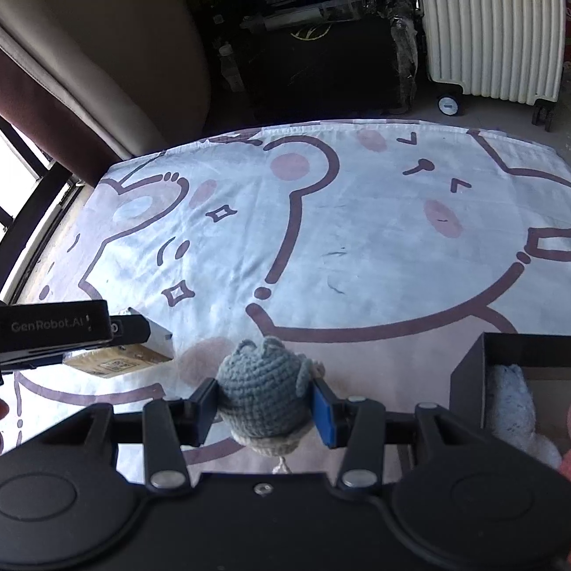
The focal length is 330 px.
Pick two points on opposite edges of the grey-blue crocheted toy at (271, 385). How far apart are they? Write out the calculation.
Actual size ≈ 4.5 cm
Opposite edges: (238, 442), (291, 352)
Size in pixels = sqrt((291 - 238)^2 + (442 - 352)^2) = 104 px
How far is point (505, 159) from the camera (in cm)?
26.7
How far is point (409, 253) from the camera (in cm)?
25.0
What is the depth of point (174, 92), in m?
0.563
